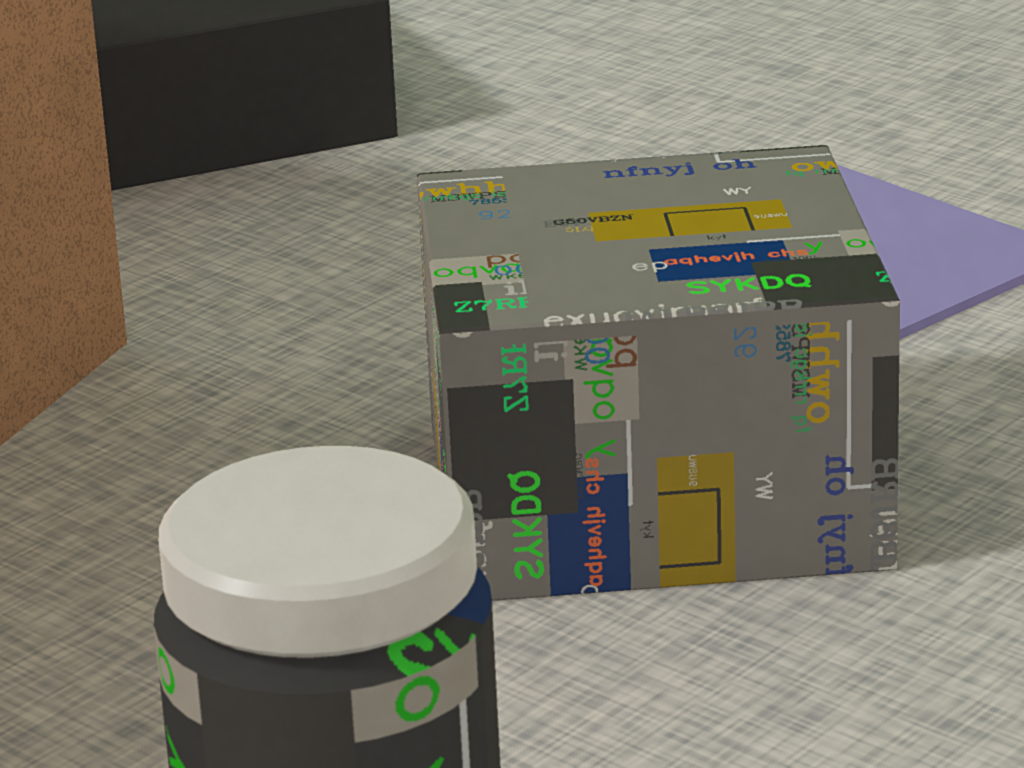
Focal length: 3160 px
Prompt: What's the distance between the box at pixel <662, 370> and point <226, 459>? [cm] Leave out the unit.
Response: 15.2

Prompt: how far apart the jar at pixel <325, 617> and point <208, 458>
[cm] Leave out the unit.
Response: 28.6

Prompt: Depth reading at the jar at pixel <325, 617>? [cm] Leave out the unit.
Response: 57.0

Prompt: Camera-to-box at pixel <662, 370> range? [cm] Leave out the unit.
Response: 75.1

